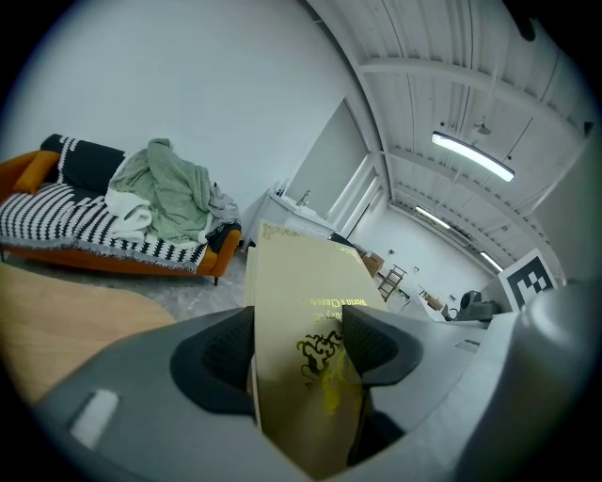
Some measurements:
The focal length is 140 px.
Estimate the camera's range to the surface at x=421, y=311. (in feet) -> I'd say 5.4 ft.
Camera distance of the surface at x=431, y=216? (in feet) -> It's 10.4 ft away.
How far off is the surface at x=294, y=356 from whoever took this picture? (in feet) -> It's 0.2 ft away.
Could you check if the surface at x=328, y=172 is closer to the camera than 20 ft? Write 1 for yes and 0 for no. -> 1
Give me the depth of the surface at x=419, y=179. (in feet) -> It's 8.6 ft away.
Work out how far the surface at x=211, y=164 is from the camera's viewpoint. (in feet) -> The camera is 3.3 ft from the surface at x=211, y=164.
